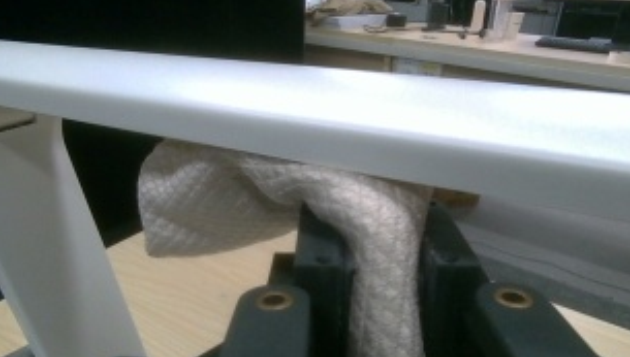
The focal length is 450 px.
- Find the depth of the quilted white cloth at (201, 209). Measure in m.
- about 0.104 m
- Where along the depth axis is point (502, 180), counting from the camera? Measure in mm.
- about 70 mm
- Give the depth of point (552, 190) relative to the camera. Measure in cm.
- about 6.6 cm
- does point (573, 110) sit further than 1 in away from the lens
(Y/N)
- Y
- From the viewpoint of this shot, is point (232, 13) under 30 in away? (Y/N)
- N
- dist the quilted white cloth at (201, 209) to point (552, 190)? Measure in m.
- about 0.073 m
